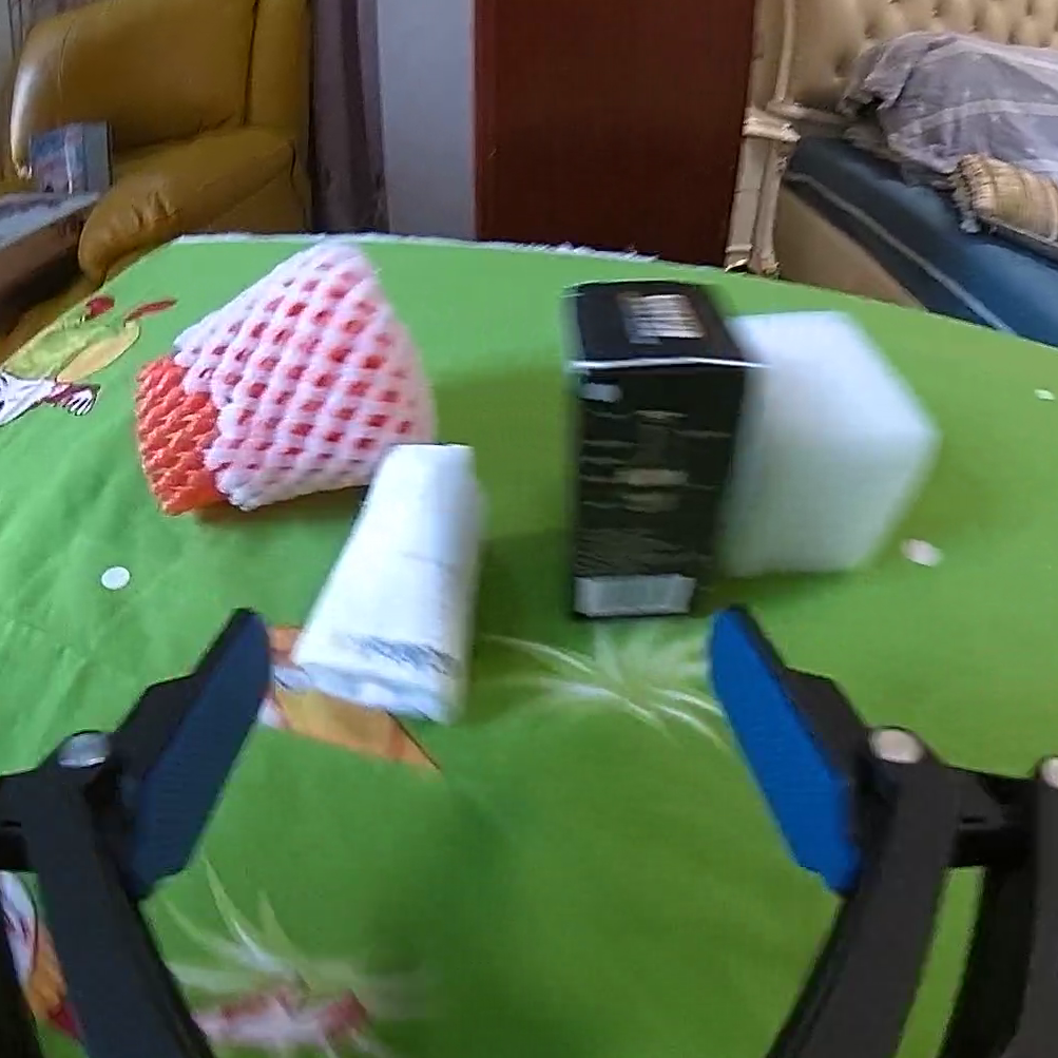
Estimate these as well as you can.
Left/right direction to push the upright black box @ (653, 450) to the white foam block @ (822, 440): right.
In this photo, the way the upright black box @ (653, 450) must go, left or right, to reach the white tissue pack @ (405, 598) is left.
